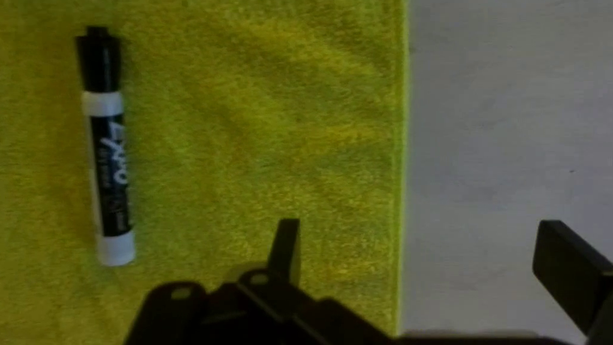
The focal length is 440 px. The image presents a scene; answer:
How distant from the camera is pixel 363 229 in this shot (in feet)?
0.77

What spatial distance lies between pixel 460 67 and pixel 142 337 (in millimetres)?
167

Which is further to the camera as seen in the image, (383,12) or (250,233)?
(250,233)

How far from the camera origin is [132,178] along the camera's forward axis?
0.809ft

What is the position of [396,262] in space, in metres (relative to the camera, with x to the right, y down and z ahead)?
(0.050, 0.050, 0.242)

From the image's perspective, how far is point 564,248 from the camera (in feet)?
0.44

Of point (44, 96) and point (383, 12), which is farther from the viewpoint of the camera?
point (44, 96)

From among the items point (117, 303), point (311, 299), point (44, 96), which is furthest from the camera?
point (117, 303)

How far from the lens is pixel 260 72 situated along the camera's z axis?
8.28 inches

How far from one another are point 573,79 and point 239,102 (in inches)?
6.09

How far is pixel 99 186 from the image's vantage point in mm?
238

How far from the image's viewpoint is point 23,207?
267 mm

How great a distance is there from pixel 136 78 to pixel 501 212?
0.641ft

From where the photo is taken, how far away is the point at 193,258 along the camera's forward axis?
0.26m

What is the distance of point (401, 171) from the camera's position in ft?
0.72

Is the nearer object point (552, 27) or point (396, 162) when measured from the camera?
point (552, 27)

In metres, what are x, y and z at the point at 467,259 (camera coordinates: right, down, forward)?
(0.088, 0.048, 0.236)

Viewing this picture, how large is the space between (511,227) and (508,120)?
0.194 ft

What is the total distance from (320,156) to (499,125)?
88 millimetres

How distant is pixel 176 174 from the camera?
9.50 inches

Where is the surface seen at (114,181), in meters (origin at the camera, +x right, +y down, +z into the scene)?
(-0.100, 0.005, 0.238)

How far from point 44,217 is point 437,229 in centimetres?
22.6

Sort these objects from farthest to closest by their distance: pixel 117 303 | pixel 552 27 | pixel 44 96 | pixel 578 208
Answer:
pixel 117 303, pixel 44 96, pixel 578 208, pixel 552 27
